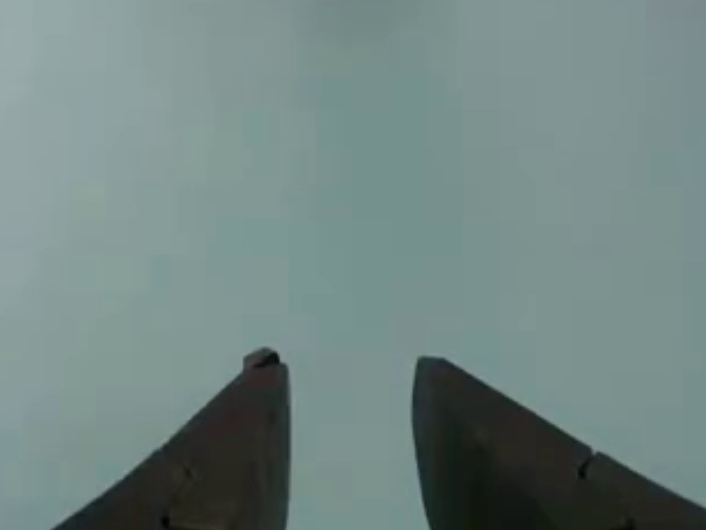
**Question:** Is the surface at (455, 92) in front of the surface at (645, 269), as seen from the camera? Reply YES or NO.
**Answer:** NO

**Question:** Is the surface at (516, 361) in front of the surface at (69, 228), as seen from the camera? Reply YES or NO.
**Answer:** YES

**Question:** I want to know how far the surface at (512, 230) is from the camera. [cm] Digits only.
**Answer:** 35.3

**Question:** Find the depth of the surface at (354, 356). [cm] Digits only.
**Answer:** 32.2

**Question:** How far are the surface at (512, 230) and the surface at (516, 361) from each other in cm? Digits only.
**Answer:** 6.7

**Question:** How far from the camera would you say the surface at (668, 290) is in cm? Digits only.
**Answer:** 33.1

